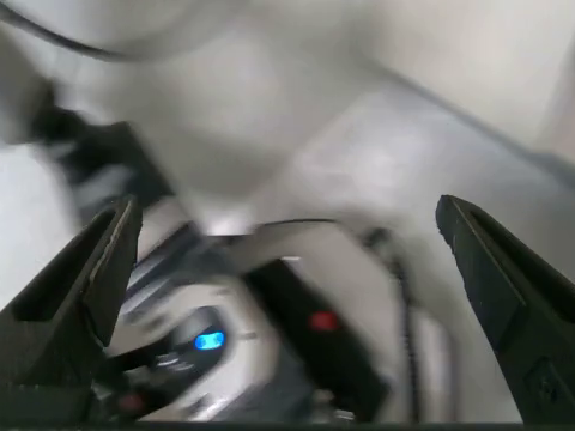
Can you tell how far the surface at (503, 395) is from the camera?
68.7 cm
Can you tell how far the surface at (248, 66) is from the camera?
77.6 cm
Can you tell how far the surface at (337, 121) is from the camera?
101.7 cm
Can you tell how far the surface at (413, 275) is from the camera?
81.2 cm
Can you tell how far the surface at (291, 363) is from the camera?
48.3 cm
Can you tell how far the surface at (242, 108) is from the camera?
84.5 cm
